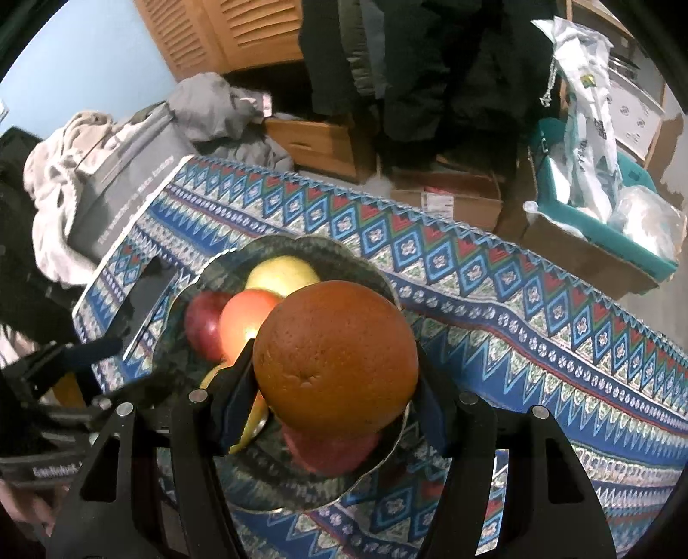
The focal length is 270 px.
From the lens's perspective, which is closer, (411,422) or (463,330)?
(411,422)

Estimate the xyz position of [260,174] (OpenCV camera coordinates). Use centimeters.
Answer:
(-10.3, -14.7, 34.9)

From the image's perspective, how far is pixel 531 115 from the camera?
305 mm

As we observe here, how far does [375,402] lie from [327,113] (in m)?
0.572

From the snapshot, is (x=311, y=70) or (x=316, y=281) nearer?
(x=316, y=281)

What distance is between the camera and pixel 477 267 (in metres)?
0.228

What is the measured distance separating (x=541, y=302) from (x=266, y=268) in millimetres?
256

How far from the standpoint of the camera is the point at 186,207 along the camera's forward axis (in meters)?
0.386

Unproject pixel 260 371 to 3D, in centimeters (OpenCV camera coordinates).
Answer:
(-2.6, 3.4, 9.0)

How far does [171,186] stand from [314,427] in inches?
19.67

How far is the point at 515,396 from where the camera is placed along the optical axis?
0.165m

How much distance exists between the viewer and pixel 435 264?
9.63 inches

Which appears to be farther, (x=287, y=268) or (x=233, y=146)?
(x=233, y=146)

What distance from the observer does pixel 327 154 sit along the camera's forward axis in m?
0.758

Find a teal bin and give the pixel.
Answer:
[611,232]

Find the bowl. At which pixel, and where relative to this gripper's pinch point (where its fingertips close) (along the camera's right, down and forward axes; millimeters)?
(301, 245), offset (-30, -67, 118)

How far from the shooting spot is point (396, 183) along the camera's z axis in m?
0.667

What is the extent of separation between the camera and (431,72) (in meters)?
0.307

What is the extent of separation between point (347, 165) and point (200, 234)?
1.804 ft

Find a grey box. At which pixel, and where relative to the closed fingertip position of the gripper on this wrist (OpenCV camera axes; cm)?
[125, 189], offset (-40.9, -21.0, 25.3)
